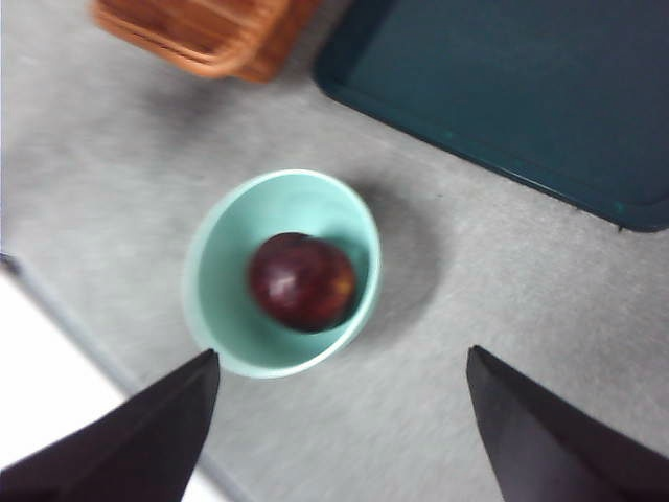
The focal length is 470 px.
the surface at (320, 230) or the plum seen at (303, 282) in front ... the plum seen at (303, 282)
the surface at (222, 463) or the surface at (570, 366) in front ... the surface at (570, 366)
measured distance the plum seen at (303, 282) to the surface at (376, 469) ... 5 inches
distance from the surface at (577, 156) to the surface at (453, 361) ... 6 inches
straight-line distance the surface at (570, 366) to the surface at (320, 230) ... 7 inches
camera depth of the surface at (586, 191) ... 11 inches
the surface at (577, 156) observed depth ... 11 inches
